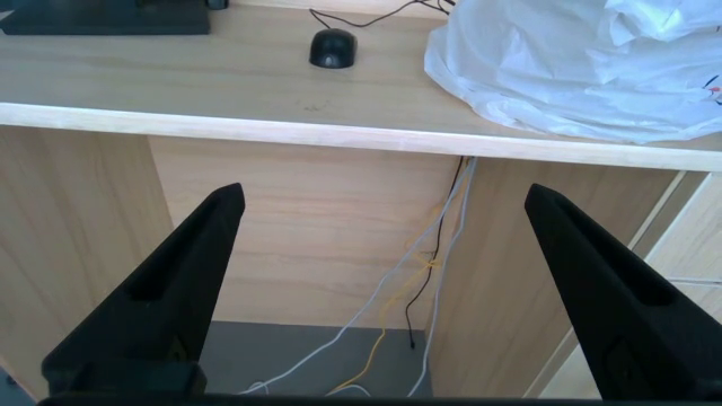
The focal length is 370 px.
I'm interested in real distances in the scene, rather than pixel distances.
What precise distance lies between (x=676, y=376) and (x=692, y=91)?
11.91 inches

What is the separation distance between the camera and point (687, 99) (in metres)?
0.277

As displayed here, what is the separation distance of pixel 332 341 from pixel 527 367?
71.3 cm

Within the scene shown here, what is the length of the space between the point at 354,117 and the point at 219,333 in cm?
109.7

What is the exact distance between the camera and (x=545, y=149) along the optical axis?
0.974ft

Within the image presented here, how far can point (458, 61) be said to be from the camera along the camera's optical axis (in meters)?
0.340

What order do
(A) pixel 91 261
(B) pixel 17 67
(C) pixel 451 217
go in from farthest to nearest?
(C) pixel 451 217, (A) pixel 91 261, (B) pixel 17 67

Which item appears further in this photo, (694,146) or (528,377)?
(528,377)

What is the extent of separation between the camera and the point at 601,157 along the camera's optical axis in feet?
0.991

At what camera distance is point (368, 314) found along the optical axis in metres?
1.186

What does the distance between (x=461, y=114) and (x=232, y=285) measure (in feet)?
3.284

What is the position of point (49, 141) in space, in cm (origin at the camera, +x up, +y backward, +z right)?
(11.0, -56.3, -48.2)

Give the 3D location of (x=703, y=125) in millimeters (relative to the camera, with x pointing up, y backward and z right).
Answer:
(69, -291, 270)

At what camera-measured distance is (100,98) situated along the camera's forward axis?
0.989 feet

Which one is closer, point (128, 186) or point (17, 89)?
point (17, 89)

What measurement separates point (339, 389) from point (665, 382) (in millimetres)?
1135

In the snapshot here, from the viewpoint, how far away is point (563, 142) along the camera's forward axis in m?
0.295

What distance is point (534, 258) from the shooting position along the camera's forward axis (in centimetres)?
57.2

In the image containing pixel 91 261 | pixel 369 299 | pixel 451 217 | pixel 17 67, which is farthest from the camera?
pixel 369 299

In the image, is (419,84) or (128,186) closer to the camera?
(419,84)

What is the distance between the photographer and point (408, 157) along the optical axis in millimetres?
843

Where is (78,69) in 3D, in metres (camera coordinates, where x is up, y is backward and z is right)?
(0.140, -0.356, -0.277)

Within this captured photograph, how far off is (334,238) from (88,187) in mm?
554
